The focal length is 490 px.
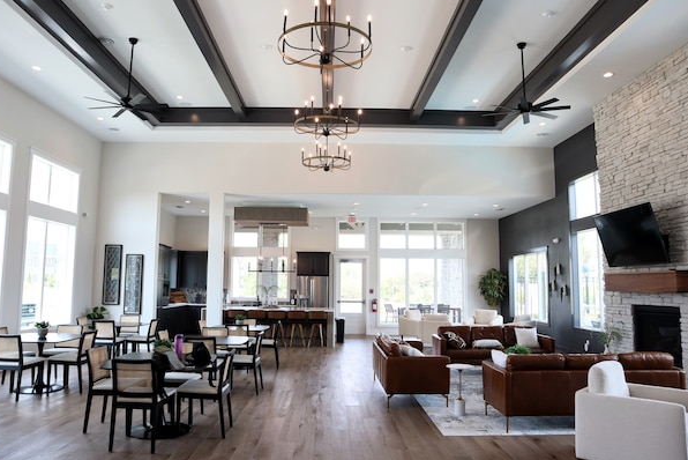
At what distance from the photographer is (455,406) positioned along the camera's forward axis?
5988 mm

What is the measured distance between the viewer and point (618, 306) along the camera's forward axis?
8213mm

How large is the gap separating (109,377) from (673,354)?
732 cm

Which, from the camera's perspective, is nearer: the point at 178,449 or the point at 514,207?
the point at 178,449

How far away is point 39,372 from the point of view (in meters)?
6.57

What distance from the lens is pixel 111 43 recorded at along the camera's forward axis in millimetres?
7061

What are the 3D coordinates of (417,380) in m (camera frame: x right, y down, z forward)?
(0.92, 1.90, 6.23)

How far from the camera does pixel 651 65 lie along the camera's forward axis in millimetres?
7045

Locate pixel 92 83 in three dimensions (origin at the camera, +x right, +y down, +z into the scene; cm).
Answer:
(-408, -237, 792)

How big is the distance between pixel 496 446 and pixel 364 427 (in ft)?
4.62

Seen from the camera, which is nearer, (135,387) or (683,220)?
(135,387)

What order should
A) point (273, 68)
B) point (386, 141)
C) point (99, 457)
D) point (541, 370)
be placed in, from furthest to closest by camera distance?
point (386, 141) > point (273, 68) > point (541, 370) > point (99, 457)

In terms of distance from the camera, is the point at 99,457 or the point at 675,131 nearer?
the point at 99,457

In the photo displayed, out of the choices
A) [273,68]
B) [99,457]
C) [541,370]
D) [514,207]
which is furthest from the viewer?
[514,207]

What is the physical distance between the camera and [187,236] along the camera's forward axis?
15.2 meters

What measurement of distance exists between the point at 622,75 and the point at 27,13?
26.5 ft

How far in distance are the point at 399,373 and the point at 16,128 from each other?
738 centimetres

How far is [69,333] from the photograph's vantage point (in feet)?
25.1

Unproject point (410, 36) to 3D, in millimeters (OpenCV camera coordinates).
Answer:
(918, -2677, 6815)

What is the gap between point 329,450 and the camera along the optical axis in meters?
4.67

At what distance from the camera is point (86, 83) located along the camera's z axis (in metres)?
7.91

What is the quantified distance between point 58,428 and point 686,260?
7875mm

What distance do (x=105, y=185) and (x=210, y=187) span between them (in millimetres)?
2397
